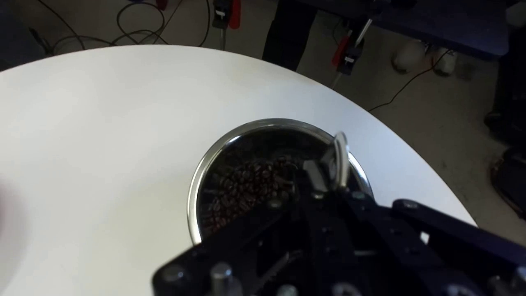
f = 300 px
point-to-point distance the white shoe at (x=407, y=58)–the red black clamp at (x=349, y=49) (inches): 45.3
